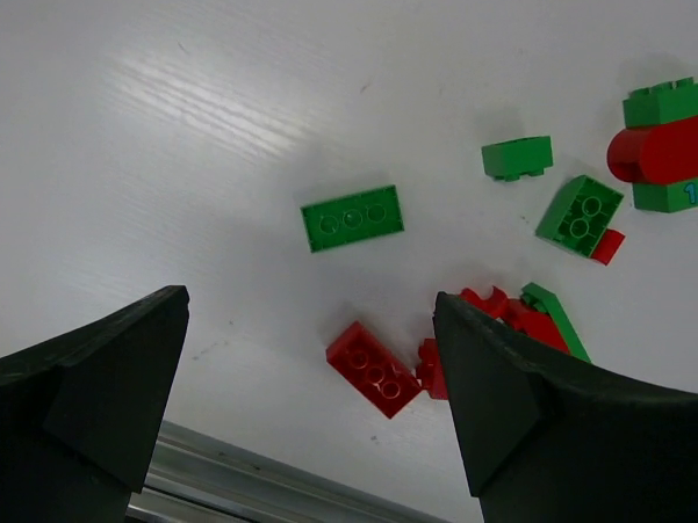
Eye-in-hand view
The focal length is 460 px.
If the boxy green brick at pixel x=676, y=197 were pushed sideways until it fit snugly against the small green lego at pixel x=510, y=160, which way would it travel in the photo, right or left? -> Left.
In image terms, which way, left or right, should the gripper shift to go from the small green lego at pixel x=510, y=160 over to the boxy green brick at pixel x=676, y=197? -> Right.
